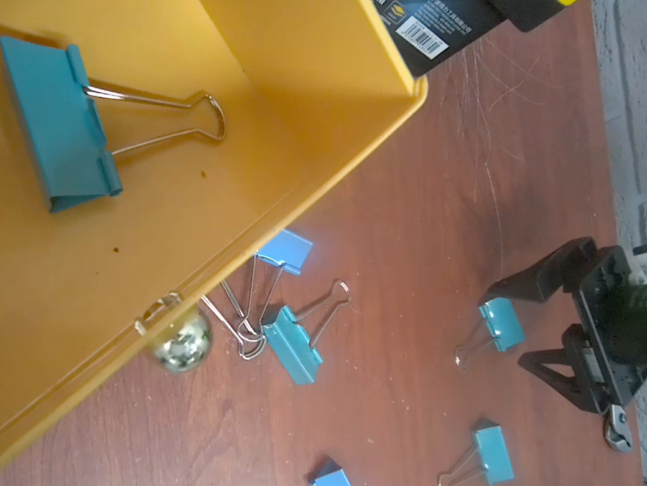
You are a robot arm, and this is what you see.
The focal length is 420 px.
[request] From the camera's point of view, is pixel column 265, row 458 or pixel column 627, row 435 farther away? Answer in JSON.
[reply] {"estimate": "pixel column 627, row 435"}
[request] I wonder if pixel column 327, row 23 is further away from the camera than pixel column 283, row 440. Answer in JSON.
[reply] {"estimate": false}
[request] Which is closer to the camera if you compare pixel column 582, row 123 and pixel column 483, row 108? Answer in JSON.
[reply] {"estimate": "pixel column 483, row 108"}
